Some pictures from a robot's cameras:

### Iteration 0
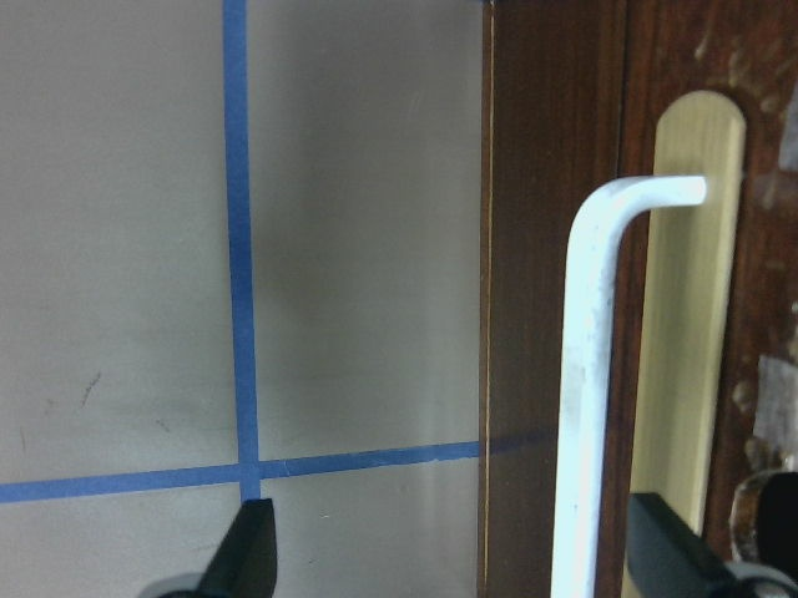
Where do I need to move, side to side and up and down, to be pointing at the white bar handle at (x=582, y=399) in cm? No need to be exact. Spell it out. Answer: Four centimetres right, then three centimetres up.

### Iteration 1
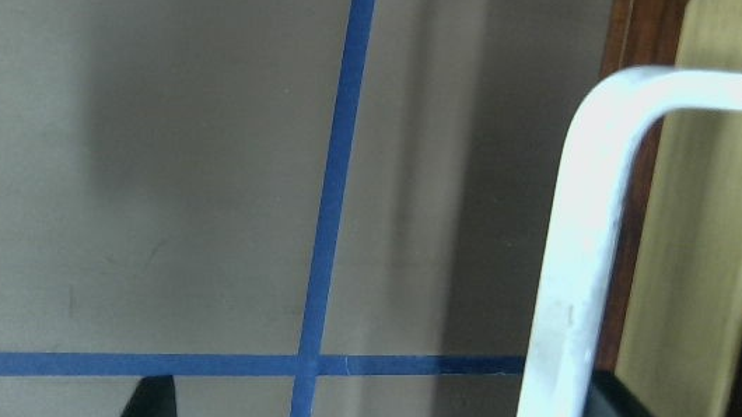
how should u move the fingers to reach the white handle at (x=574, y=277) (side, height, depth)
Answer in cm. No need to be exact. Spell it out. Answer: Four centimetres right, then three centimetres up, then two centimetres back.

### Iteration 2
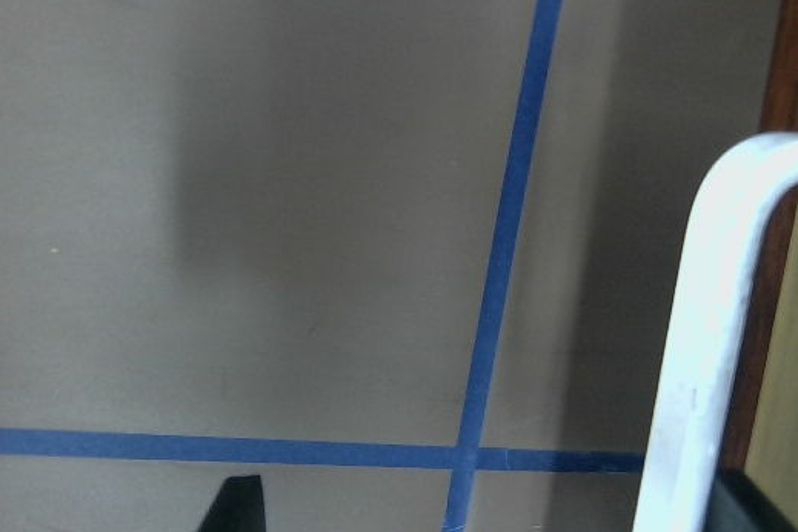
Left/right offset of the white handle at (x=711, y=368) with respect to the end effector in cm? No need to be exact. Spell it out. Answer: Four centimetres right.
